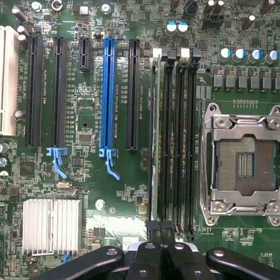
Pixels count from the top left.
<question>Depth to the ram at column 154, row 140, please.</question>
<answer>around 17.3 cm</answer>
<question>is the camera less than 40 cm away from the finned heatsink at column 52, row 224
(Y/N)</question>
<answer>Y</answer>
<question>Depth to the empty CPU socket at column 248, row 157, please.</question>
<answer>around 18.9 cm</answer>
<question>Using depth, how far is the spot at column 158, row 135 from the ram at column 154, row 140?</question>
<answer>around 1.6 cm</answer>
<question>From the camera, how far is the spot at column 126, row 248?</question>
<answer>around 19.1 cm</answer>
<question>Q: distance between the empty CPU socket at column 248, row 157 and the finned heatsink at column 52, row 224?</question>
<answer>around 16.9 cm</answer>
